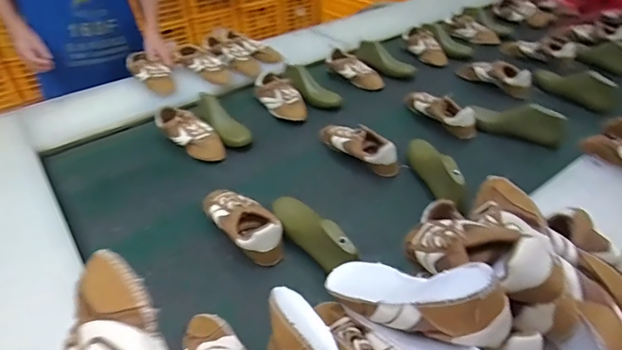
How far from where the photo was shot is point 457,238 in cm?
49.0

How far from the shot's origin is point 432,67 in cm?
139.2

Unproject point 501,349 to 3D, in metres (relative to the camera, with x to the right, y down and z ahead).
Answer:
(0.195, 0.179, 0.420)

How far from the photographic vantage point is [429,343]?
423mm

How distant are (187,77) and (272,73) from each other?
0.257 m

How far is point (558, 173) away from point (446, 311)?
2.343 feet

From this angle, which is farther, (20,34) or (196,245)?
(20,34)

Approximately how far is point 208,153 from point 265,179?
17.1 centimetres

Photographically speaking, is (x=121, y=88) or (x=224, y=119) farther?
(x=121, y=88)

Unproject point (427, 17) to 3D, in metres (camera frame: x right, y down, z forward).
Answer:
(0.482, -0.652, 1.700)

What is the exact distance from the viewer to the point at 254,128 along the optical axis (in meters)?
1.096

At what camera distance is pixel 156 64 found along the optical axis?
4.005 ft

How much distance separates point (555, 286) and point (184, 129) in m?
0.840

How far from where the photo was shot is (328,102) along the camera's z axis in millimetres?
1132

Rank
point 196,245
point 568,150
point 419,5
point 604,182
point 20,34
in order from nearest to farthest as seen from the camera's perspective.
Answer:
point 196,245
point 604,182
point 568,150
point 20,34
point 419,5

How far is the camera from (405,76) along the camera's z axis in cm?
126.4

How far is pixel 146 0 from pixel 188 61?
0.262 meters

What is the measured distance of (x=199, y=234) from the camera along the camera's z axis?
788mm

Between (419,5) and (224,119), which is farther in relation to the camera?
(419,5)

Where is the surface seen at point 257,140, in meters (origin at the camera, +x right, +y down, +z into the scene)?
(-0.135, -0.089, 1.044)

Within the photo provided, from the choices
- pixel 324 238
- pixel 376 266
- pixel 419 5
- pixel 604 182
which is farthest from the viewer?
pixel 419 5

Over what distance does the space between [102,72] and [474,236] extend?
121.8 centimetres

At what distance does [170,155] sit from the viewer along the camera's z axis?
100.2 centimetres
